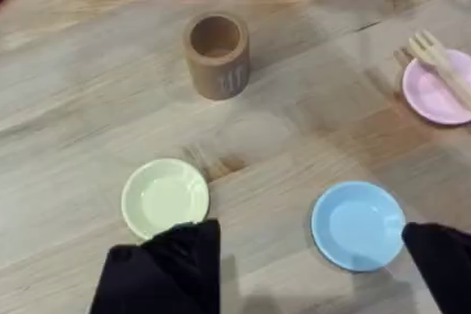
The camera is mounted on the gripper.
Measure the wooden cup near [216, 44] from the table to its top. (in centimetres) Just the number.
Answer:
5.7
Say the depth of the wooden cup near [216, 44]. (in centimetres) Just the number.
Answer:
39.0
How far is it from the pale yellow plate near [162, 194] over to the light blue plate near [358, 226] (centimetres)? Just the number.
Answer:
17.7
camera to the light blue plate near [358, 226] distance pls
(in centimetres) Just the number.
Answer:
35.1
